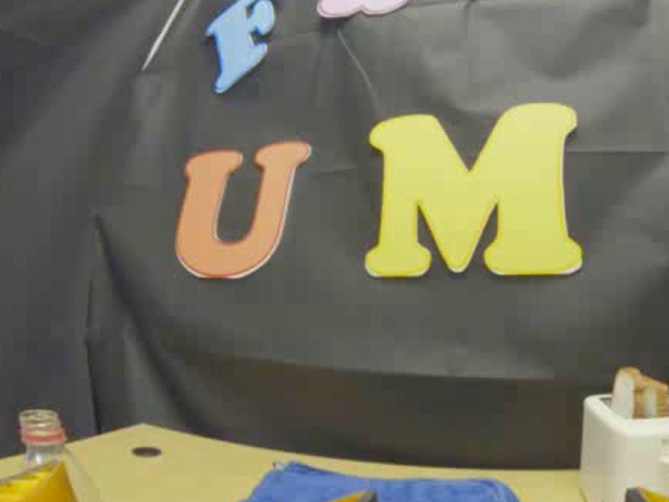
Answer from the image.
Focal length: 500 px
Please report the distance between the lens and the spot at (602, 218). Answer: Around 24.3 in.
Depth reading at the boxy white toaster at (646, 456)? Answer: Around 14.7 in.
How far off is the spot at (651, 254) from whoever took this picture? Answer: Around 22.4 in.
